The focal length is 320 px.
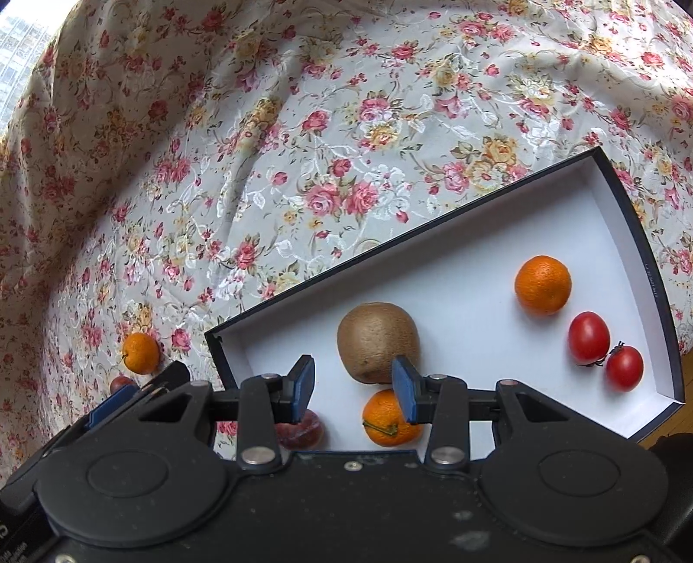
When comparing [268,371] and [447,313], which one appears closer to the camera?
[447,313]

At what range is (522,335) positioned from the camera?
0.21 m

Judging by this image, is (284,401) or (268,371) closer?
(284,401)

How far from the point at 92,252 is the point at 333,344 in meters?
0.36

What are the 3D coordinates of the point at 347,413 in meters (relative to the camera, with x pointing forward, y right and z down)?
(0.236, -0.006, 0.099)

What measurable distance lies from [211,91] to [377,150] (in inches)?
7.31

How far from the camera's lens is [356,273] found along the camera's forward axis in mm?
237

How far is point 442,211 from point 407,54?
0.545 ft

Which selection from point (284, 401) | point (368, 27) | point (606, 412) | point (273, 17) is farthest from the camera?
point (368, 27)

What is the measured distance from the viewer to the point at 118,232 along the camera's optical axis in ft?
1.02

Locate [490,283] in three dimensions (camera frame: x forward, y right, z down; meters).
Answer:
(0.218, 0.097, -0.001)

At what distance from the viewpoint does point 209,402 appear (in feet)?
0.26

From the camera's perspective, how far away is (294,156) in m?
0.26

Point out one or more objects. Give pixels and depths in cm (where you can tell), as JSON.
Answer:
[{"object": "reddish plum", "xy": [302, 428]}, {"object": "loose mandarin", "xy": [140, 353], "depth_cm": 25.6}, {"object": "white-lined box", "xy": [615, 225], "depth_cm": 18.6}, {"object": "kiwi", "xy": [377, 342], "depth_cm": 19.1}]

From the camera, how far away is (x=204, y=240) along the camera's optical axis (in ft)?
0.91

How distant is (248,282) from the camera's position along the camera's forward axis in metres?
0.26

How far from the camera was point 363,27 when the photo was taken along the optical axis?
10.28 inches

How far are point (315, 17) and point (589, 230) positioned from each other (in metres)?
0.32
